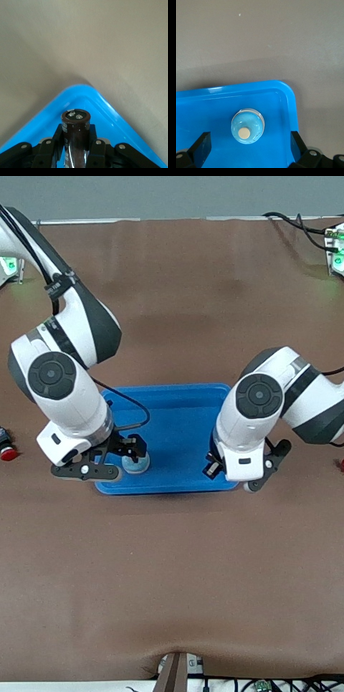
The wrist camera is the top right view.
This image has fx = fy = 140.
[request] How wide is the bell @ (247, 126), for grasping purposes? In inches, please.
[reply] Around 2.4 inches.
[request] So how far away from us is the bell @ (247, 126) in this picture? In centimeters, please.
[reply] Around 23.3 centimeters.
